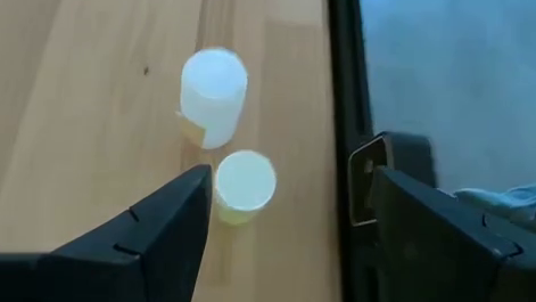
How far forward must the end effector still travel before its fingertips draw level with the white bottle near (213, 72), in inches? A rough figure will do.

3 in.

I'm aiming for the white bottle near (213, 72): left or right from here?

Left.

